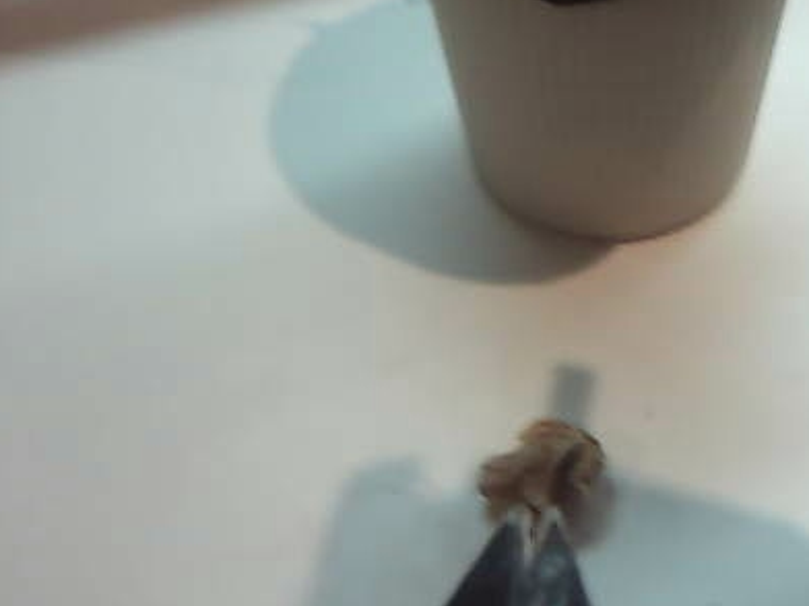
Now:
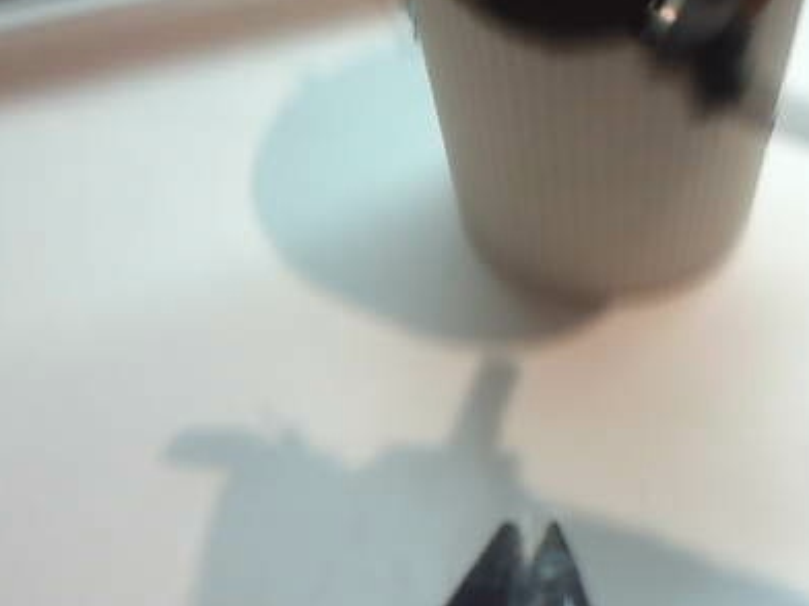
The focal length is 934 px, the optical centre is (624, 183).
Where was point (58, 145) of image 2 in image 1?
[79, 98]
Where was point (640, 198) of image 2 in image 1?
[644, 141]
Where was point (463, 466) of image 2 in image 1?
[481, 395]
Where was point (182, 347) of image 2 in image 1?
[211, 289]
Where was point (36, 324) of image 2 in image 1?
[70, 270]
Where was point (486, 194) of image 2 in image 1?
[495, 140]
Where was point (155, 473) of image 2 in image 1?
[193, 405]
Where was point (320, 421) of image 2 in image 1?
[346, 356]
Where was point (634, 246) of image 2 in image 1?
[639, 187]
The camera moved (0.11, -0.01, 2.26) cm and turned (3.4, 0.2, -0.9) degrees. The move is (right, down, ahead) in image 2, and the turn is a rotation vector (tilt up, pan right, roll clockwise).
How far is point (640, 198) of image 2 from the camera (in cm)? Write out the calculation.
Match in image 1: (644, 141)
Lens distortion: small
Without the rotation = (644, 141) rotated by (-3.4, -0.2, 0.9) degrees = (641, 197)
Parallax in x = 641 − 640 = 1 px, too small to triangulate
Estimated depth ≈ 48.5 cm
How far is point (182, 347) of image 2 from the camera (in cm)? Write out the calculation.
Match in image 1: (211, 289)
Lens distortion: small
Without the rotation = (211, 289) rotated by (-3.4, -0.2, 0.9) degrees = (202, 339)
Parallax in x = 202 − 182 = 20 px
Pixels from centre = 202 − 624 = -422 px
Depth = (focal length × move right − pixels from centre × move ahead) ÷ parallax = (934 × 0.11 − (-422) × 2.26) ÷ 20 = (102.74 − (-953.72)) ÷ 20 = 1056.46 ÷ 20 = 52.8 cm
